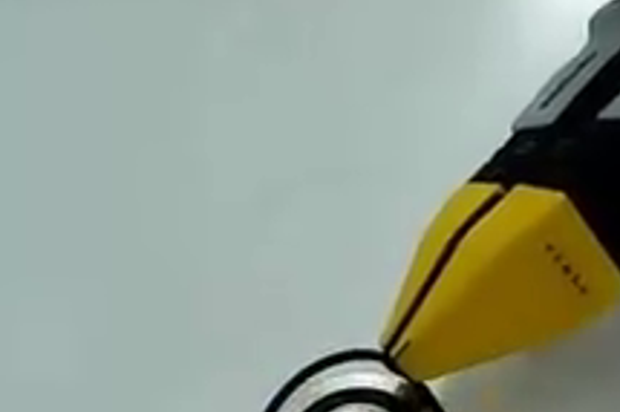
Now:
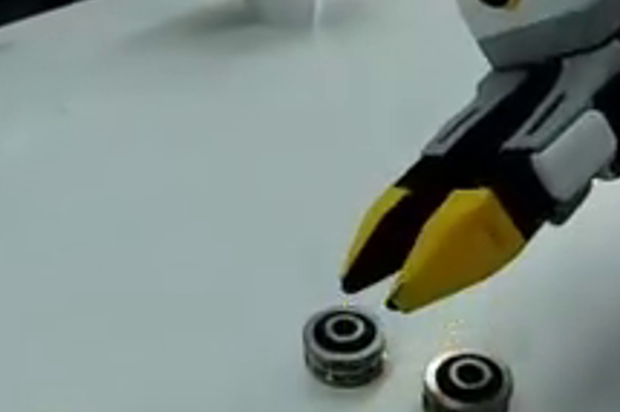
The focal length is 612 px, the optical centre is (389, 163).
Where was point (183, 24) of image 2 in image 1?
out of view
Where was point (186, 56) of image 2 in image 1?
out of view
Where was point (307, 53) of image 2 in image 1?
out of view
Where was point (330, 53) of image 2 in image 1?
out of view
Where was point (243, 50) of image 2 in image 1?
out of view
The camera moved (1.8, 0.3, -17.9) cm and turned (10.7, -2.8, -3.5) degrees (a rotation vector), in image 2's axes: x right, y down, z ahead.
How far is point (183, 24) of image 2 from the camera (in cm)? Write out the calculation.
Match in image 1: out of view, so can't triangulate
Estimated depth ≈ 94.8 cm
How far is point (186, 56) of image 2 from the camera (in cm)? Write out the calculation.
Match in image 1: out of view, so can't triangulate
Estimated depth ≈ 79.0 cm
